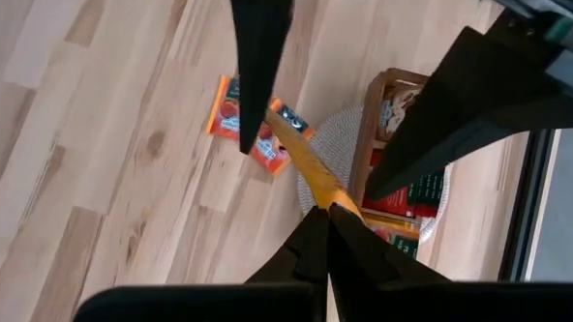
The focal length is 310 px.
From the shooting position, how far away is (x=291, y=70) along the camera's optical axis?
411 mm

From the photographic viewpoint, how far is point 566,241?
1248 millimetres

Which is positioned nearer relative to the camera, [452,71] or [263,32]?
[263,32]

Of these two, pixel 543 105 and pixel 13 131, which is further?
pixel 13 131

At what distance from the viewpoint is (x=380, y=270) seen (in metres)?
0.062

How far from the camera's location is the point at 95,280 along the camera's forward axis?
376 millimetres

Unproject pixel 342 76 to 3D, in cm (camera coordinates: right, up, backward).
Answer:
(7.4, 11.1, -41.2)

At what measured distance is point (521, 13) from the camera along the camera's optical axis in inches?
3.47

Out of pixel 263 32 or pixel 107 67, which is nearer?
pixel 263 32

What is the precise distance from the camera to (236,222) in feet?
1.277

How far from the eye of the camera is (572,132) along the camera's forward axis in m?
1.299

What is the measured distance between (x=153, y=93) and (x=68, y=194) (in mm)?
158

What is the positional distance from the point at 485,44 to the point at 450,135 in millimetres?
34

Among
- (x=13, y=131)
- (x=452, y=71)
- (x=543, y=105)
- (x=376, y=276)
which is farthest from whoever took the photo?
(x=13, y=131)

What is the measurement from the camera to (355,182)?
0.365 m

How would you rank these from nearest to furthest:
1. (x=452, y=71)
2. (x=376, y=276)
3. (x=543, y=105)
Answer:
(x=376, y=276)
(x=543, y=105)
(x=452, y=71)

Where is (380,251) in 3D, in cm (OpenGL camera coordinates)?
(2.1, -2.0, -6.9)

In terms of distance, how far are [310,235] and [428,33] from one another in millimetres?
438

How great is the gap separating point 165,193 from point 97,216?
3.27 inches

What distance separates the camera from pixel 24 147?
1.271ft

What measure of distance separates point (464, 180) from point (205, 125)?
0.345 meters

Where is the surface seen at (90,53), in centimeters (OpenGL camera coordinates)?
(-24.5, 13.4, -40.2)

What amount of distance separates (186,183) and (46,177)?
164 mm
